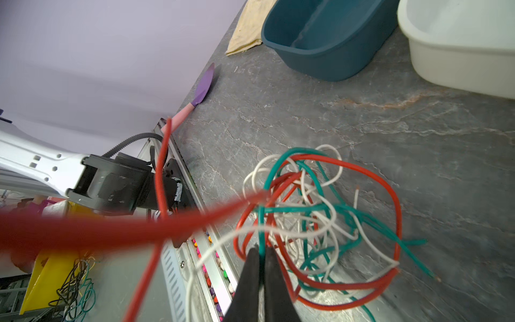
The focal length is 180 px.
Prompt: What is the two-direction offset between the gripper axis and the blue tub at pixel (326, 36) in inches?
Response: right: 4.1 in, up: 4.5 in

Prompt: What is the two-direction offset between the gripper axis and the white tub at pixel (464, 31) in inches?
Response: right: 7.7 in, up: 4.2 in

Prompt: How much does the wrist need to advance for the fingertips to be even with the blue tub at pixel (326, 36) in inches?
Response: 10.1 in

Prompt: How much further along its pointing direction must the tool tip go to reach the level of the white tub at pixel (464, 31) in inches?
Response: 5.4 in

